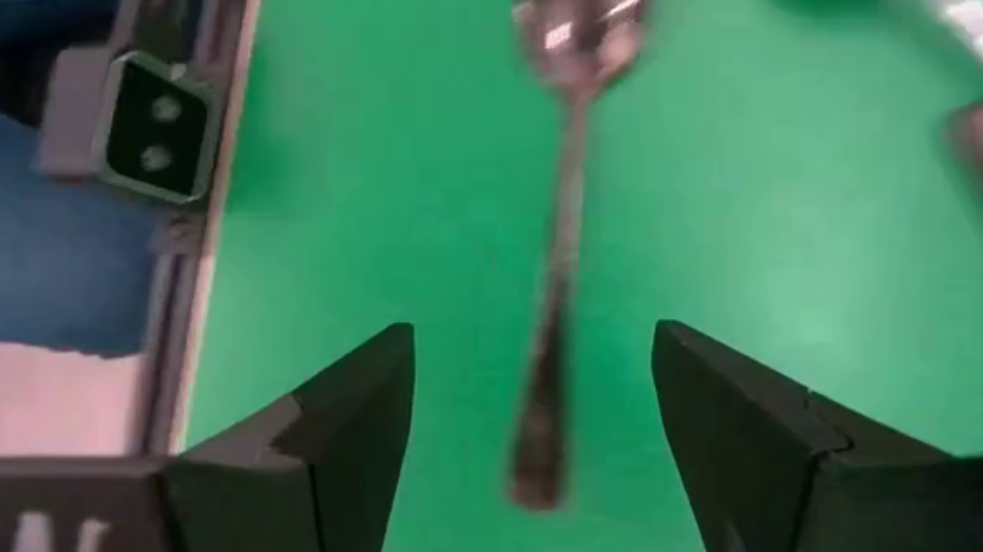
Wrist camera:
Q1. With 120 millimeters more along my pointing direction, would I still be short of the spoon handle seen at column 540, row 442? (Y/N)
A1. N

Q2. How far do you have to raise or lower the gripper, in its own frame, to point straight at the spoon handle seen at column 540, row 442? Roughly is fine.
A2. Down by 64 millimeters

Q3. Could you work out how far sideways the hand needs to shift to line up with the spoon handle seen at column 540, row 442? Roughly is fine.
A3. Right by 10 millimeters

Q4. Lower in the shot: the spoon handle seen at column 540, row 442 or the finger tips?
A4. The spoon handle seen at column 540, row 442

